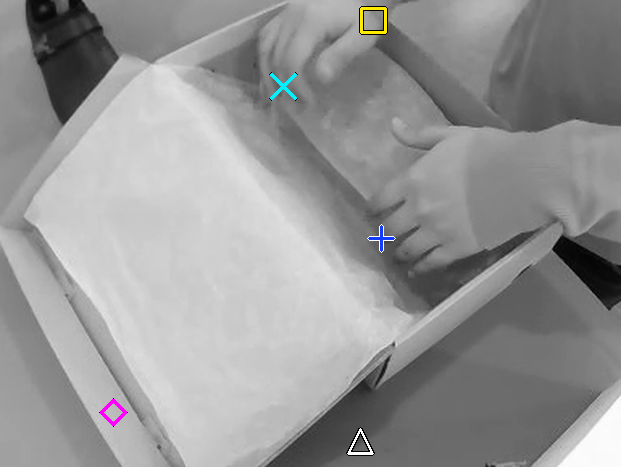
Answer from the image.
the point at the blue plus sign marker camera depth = 0.462 m
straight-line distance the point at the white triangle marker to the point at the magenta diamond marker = 0.205 m
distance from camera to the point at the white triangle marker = 0.456 m
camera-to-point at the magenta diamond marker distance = 0.443 m
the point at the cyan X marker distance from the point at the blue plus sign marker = 0.159 m
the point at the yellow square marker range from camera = 0.494 m
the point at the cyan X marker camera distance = 0.500 m
